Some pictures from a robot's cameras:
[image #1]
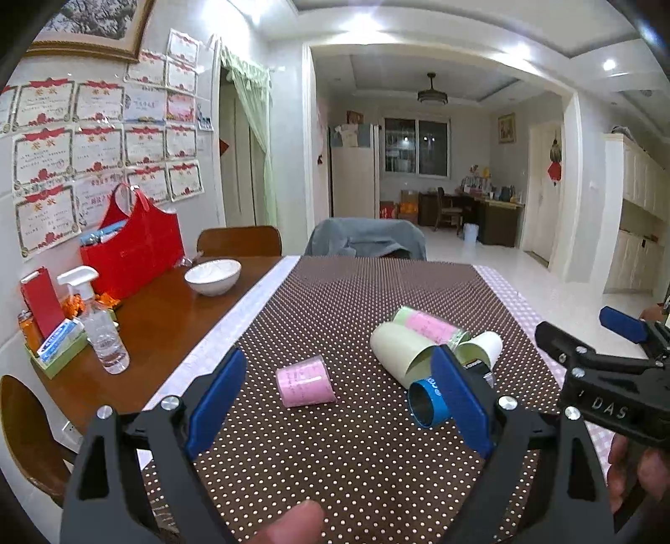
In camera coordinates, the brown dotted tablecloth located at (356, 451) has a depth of 0.26 m.
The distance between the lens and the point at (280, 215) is 2.51 m.
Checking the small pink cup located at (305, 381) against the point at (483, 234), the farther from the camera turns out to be the point at (483, 234).
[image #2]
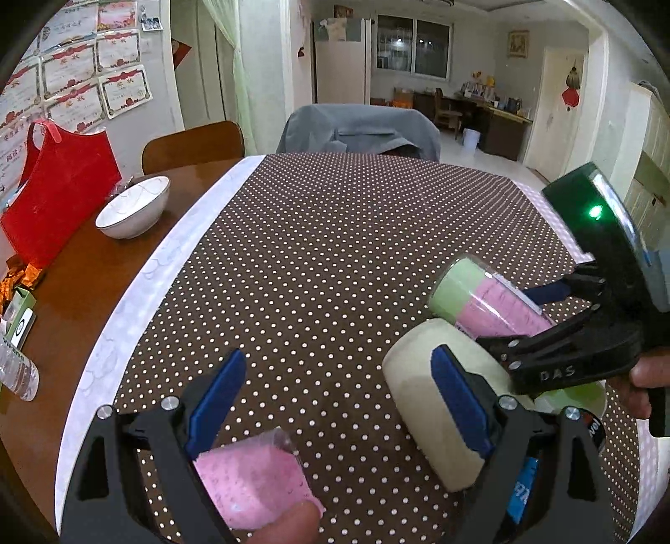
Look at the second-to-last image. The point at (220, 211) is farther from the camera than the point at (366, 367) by 1.15 m.
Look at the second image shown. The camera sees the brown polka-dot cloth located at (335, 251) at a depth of 0.31 m.
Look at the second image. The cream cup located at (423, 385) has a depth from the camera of 0.14 m.
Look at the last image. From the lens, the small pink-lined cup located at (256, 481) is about 0.10 m away.
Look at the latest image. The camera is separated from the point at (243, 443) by 0.12 m.
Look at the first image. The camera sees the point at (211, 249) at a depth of 1.11 m.
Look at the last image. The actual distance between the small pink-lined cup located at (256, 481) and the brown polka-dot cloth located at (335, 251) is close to 0.26 m.
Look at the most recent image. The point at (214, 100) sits 1.57 m from the camera.
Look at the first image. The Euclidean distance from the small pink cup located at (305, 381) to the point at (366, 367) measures 0.13 m.
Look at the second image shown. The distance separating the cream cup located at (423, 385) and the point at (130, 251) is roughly 0.45 m.
